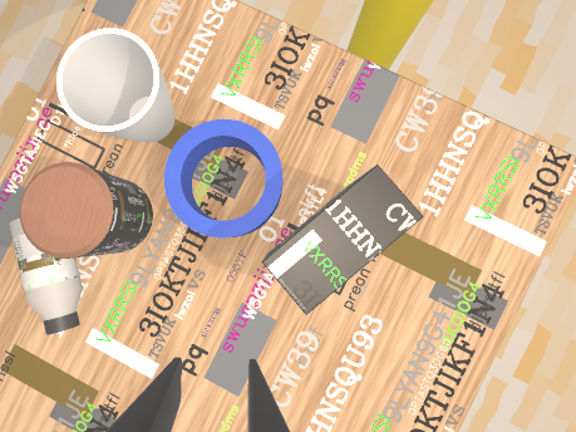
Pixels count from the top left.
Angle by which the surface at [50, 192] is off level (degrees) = 0
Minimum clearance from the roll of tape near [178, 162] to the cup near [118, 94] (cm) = 2.0
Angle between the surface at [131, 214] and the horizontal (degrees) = 90
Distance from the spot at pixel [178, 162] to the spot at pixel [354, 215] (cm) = 17.2
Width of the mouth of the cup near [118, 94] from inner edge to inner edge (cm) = 7.2
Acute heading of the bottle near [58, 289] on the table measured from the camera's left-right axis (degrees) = 75
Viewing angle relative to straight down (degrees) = 3
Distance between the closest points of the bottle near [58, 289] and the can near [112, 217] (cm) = 0.6
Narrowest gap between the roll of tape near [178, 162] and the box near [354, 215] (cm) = 2.4
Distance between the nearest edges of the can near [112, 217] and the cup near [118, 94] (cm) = 2.8
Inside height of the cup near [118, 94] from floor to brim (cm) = 10.6
